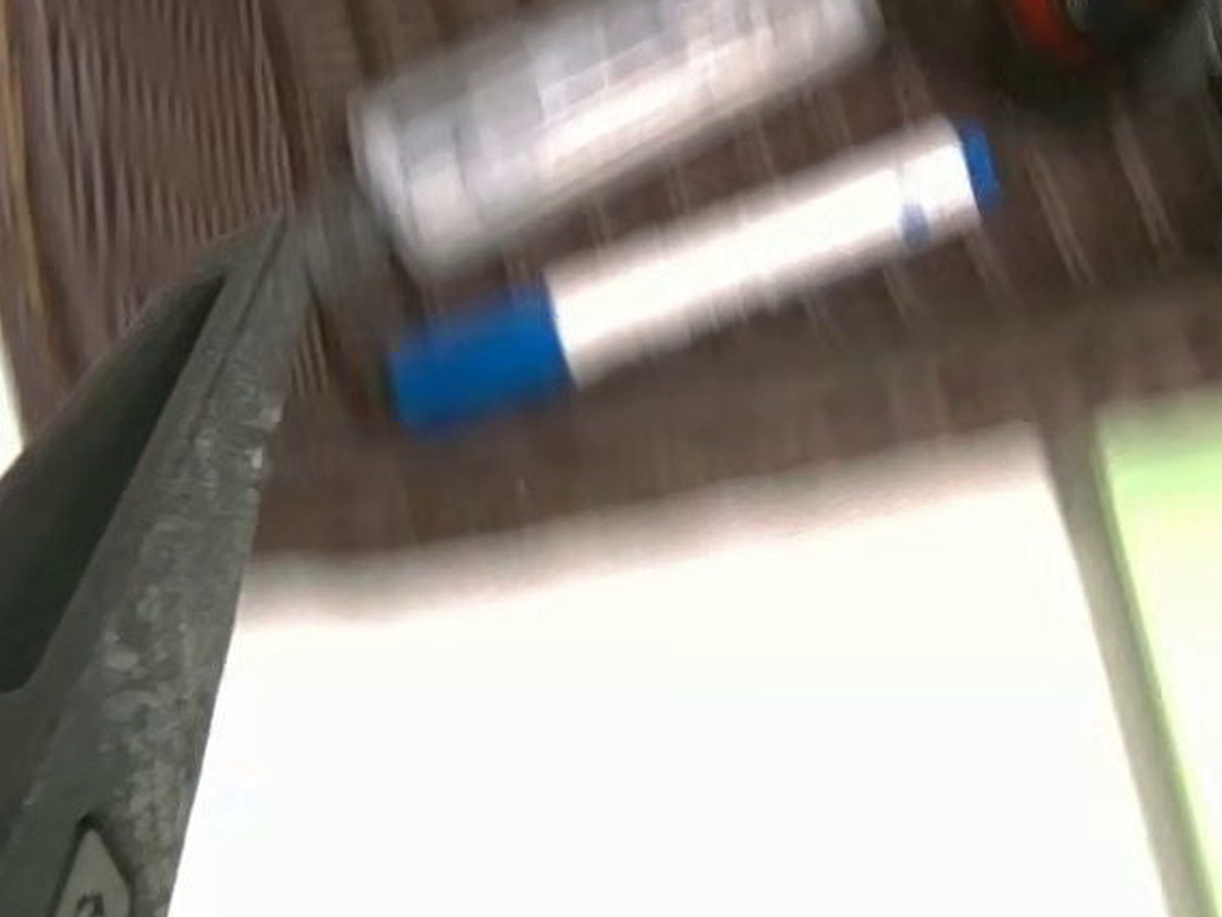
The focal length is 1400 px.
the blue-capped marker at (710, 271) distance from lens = 336 millimetres.
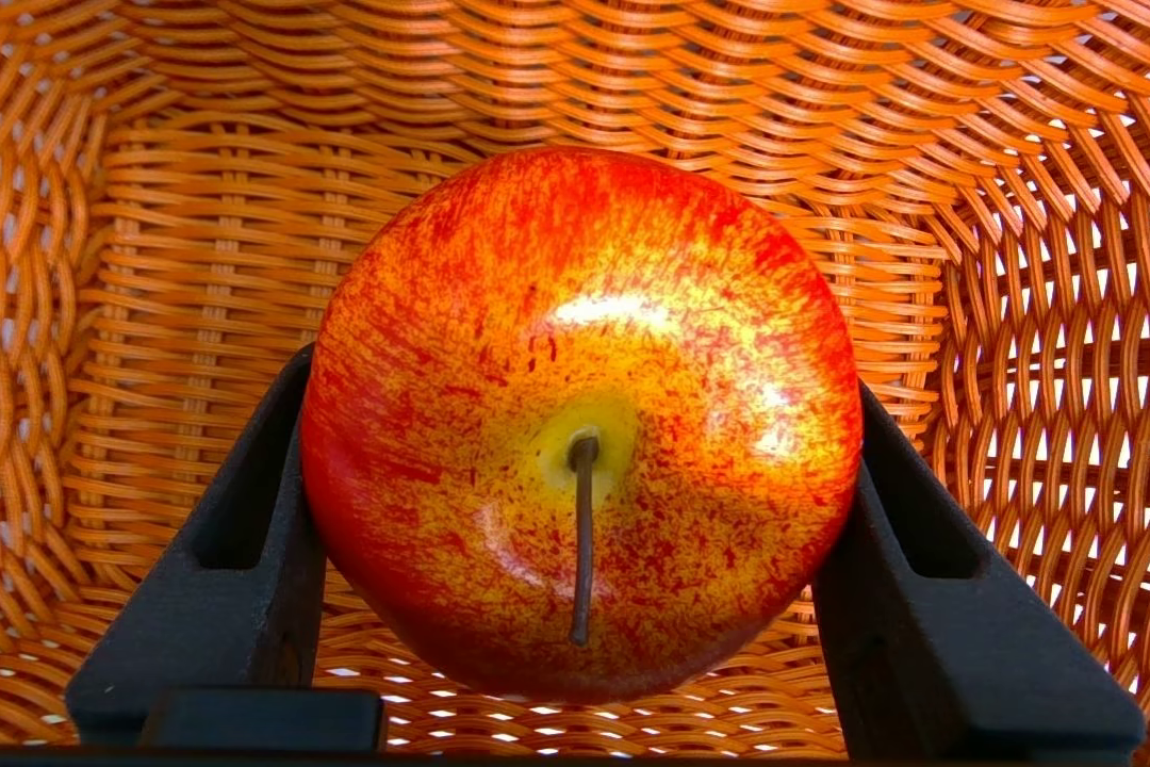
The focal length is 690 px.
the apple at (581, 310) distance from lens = 74 millimetres.
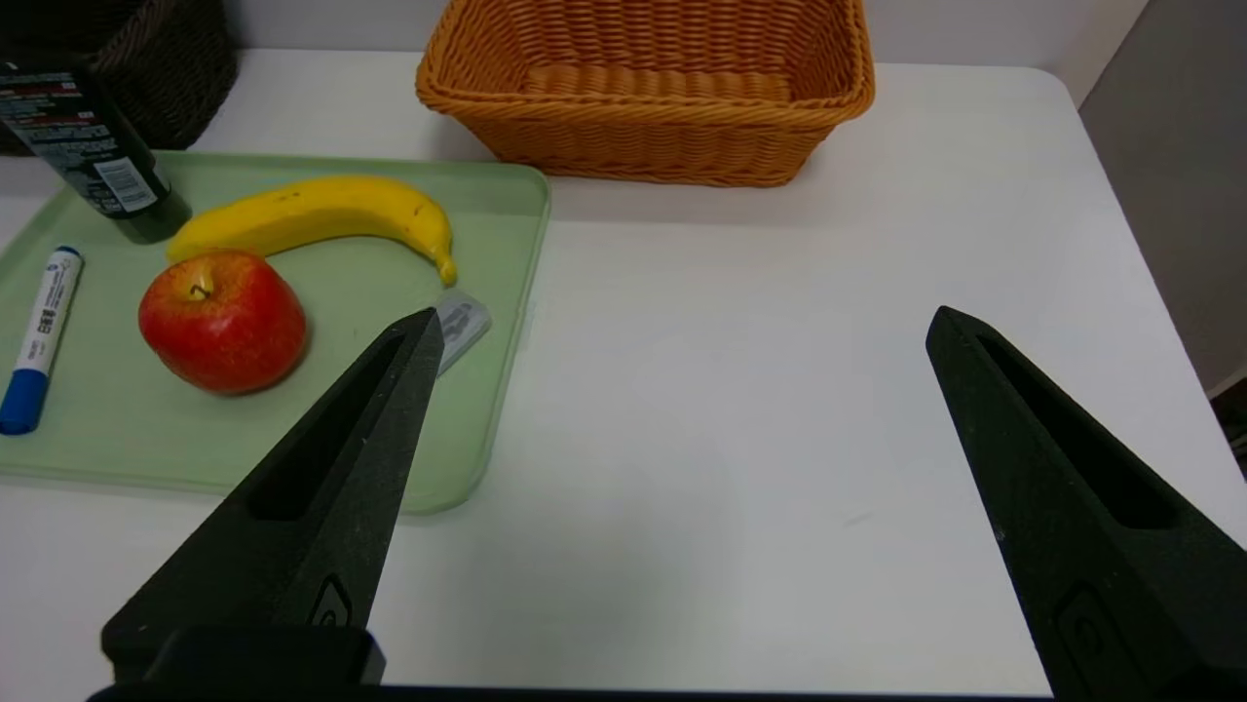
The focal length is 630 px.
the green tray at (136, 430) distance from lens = 369 millimetres.
